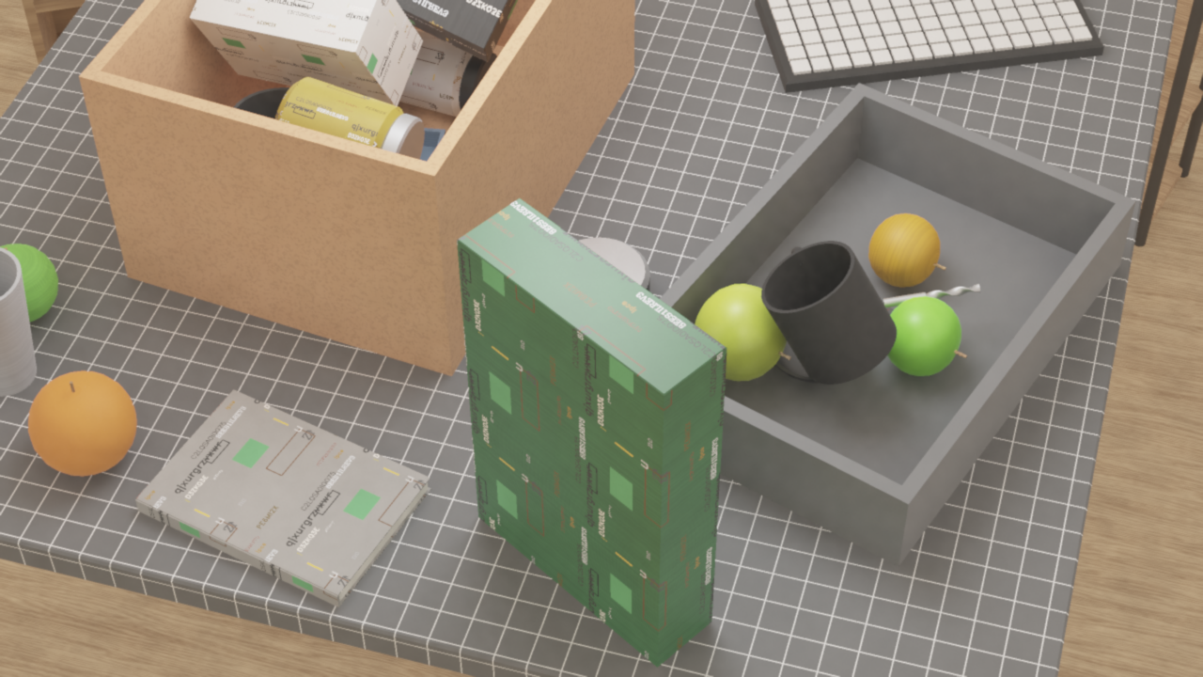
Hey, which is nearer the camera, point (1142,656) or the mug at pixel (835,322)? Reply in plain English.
From the camera's viewpoint, the closer of point (1142,656) and the mug at pixel (835,322) is the mug at pixel (835,322).
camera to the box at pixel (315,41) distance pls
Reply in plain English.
The distance between the camera and the box at pixel (315,41) comes out to 169 cm.
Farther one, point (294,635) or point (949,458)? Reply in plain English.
Of the two, point (294,635) and point (949,458), the farther is point (294,635).
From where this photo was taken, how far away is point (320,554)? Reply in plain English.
From the lens, point (320,554) is about 158 cm away.
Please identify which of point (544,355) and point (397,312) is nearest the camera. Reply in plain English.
Comparing point (544,355) with point (397,312), the nearer to the camera is point (544,355).
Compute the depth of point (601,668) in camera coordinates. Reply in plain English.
Seen from the camera, point (601,668) lies at a depth of 153 cm.
